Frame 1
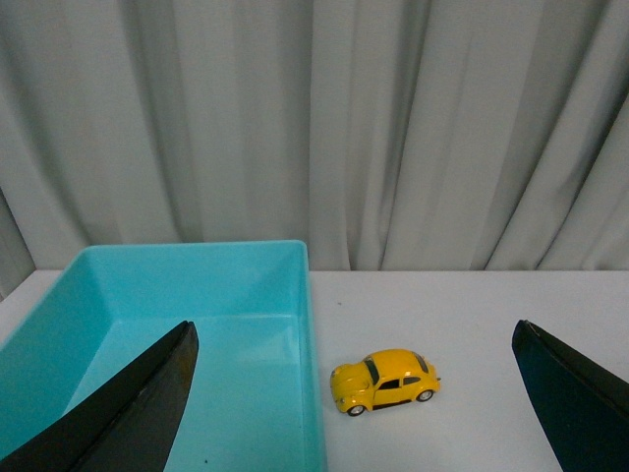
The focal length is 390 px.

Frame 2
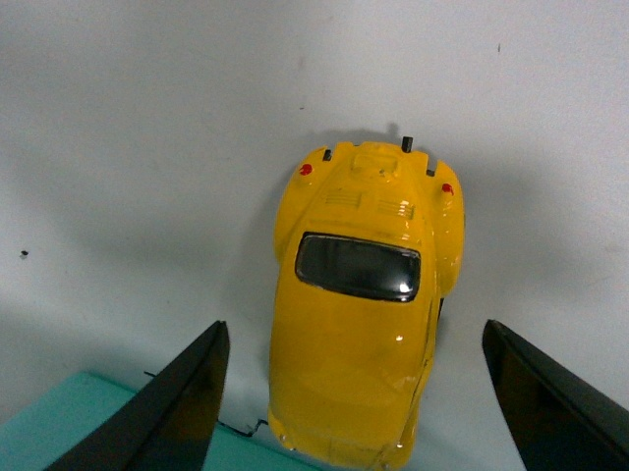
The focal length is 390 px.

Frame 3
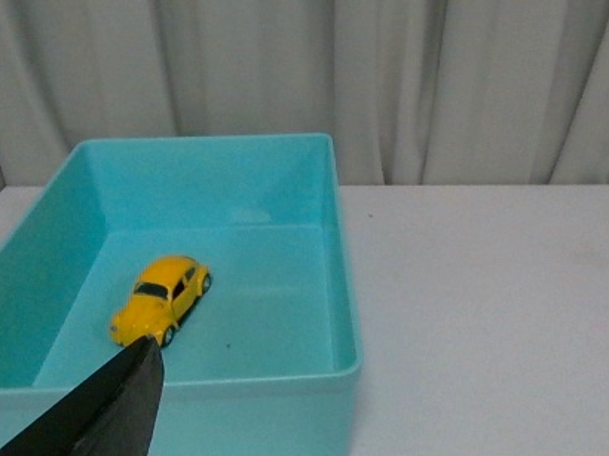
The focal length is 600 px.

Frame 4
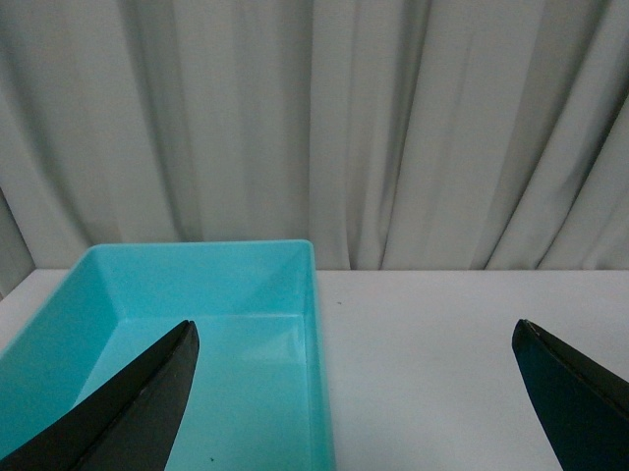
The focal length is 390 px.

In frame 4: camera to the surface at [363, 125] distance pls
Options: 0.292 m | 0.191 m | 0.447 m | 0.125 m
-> 0.447 m
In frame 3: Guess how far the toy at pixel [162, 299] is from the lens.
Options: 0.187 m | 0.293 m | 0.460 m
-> 0.460 m
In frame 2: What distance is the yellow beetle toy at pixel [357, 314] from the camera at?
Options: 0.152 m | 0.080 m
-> 0.080 m
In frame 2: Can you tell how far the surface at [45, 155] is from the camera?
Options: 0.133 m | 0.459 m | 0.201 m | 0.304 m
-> 0.133 m
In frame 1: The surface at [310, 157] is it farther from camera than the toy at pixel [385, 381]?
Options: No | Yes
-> Yes
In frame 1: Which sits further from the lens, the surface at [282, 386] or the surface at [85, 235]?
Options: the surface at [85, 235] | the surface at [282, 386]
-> the surface at [85, 235]
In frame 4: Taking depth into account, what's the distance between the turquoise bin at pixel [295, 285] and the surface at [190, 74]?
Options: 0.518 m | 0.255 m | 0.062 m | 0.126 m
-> 0.255 m
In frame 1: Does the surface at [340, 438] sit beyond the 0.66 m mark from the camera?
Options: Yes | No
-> No
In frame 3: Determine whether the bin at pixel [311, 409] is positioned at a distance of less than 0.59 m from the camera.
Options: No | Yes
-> Yes
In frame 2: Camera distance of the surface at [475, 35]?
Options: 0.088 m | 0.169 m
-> 0.088 m
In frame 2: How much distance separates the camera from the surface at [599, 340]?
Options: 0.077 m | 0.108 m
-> 0.108 m
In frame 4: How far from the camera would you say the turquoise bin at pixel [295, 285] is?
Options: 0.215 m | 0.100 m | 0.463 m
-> 0.463 m
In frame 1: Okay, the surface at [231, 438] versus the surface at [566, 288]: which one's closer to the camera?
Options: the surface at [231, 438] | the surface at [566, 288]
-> the surface at [231, 438]
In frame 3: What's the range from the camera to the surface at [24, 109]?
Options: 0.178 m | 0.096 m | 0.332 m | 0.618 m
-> 0.618 m
